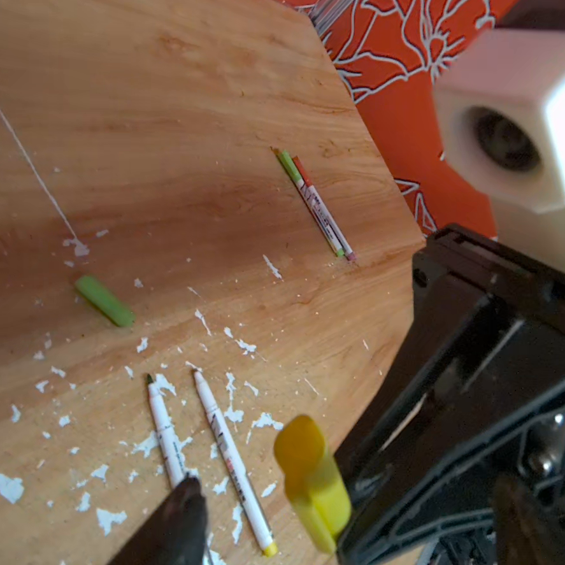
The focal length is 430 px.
### Turning the picture a quarter turn counterclockwise, is the yellow cap at pixel (315, 489) then above or below the pen at pixel (226, 444)?
(A) above
(B) below
(A) above

### Switching this landscape shot to portrait by rotating it 90 degrees to the left, is the pen at pixel (226, 444) below or above the yellow cap at pixel (315, 489)?
(A) above
(B) below
(B) below

### If the pen at pixel (226, 444) were perfectly sharp in this shot, would any blur on the yellow cap at pixel (315, 489) come from it being in front of the focus or behind the focus?
(A) behind the focus
(B) in front of the focus
(B) in front of the focus

